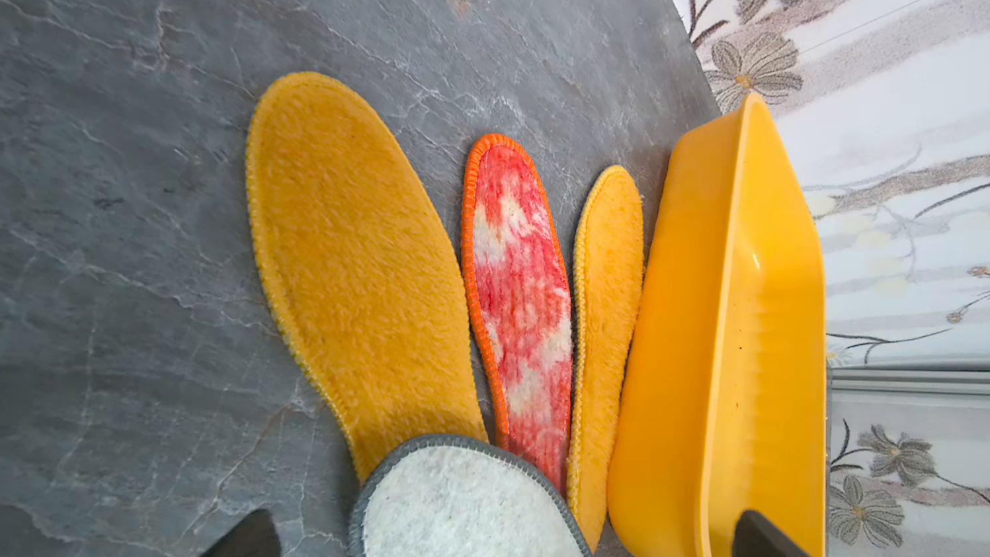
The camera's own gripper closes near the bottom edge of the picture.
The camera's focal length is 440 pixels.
- What's the lateral misalignment of the felt insole at [483, 553] relative to the jaws?
- 1.1cm left
- How much distance separates the camera from the felt insole at [483, 553]?
- 18.1cm
